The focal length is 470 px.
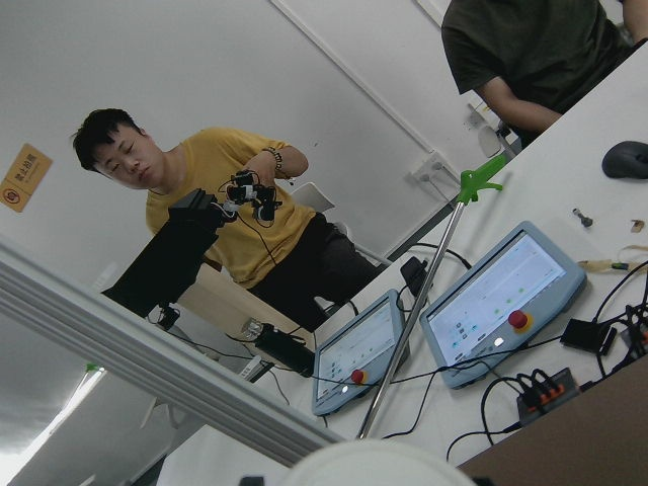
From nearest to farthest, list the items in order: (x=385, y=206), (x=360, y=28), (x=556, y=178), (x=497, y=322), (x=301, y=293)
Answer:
(x=497, y=322) < (x=556, y=178) < (x=301, y=293) < (x=360, y=28) < (x=385, y=206)

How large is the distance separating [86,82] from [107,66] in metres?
0.14

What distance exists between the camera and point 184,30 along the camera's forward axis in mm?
2098

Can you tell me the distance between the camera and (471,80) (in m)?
1.43

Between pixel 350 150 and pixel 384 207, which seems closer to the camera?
pixel 350 150

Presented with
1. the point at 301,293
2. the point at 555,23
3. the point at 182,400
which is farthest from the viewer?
the point at 301,293

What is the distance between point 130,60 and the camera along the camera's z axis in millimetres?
2160

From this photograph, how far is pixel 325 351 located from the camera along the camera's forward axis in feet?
4.02

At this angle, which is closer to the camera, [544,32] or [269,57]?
[544,32]

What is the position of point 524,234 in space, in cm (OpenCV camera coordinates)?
(38.0, -1.3, 89.1)

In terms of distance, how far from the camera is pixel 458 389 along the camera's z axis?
836 millimetres

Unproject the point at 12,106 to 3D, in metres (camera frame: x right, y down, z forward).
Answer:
(-1.516, -0.653, 2.260)

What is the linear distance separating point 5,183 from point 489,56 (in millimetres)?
2440

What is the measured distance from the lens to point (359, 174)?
2.45 metres

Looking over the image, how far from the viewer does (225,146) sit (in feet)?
4.77

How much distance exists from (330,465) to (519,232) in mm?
803

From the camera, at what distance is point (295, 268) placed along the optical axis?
1.58 meters

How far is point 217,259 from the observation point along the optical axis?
1.65 meters

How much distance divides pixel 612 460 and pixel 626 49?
1.24m

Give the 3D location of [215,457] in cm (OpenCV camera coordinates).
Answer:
(-33.5, 65.8, 142.6)

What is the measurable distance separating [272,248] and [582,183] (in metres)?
0.96

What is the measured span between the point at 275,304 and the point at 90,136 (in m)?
0.77
